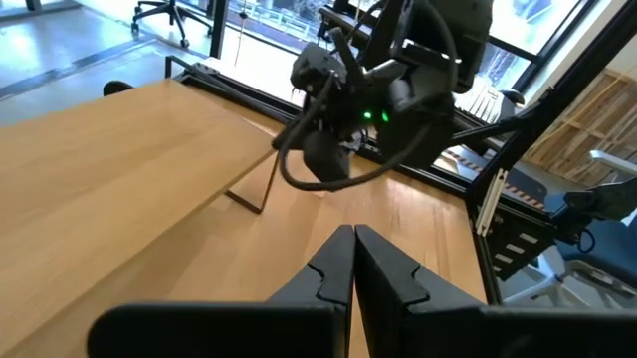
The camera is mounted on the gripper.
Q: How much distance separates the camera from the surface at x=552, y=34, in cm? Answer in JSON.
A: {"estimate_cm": 287.3}
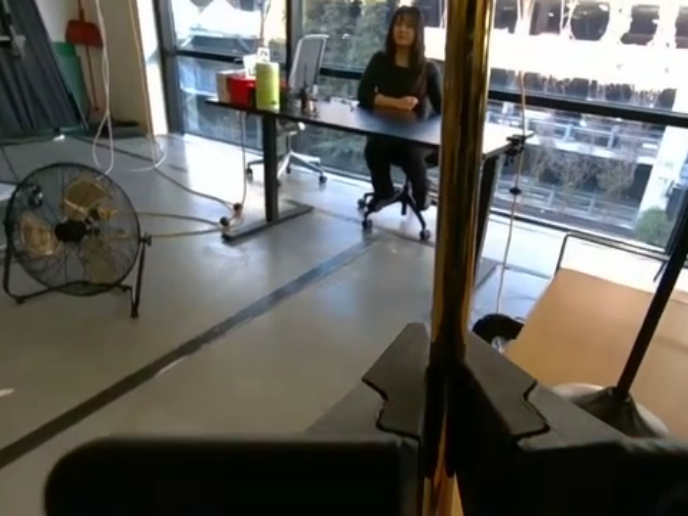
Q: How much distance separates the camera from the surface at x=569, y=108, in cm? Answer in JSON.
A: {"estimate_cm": 288.6}
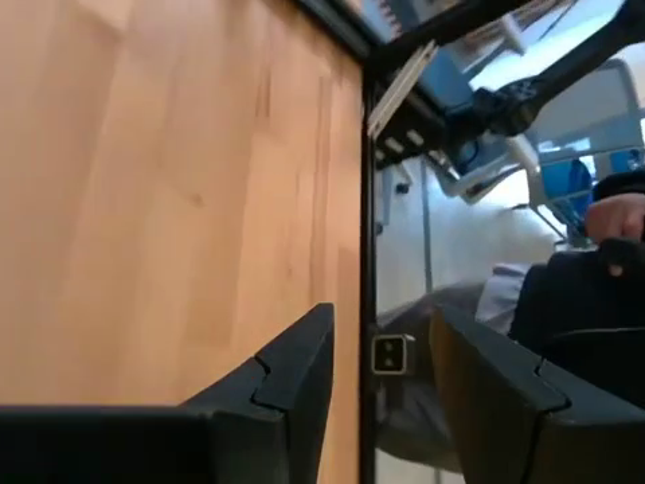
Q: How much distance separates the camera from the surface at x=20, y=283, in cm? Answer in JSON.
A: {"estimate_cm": 27.4}
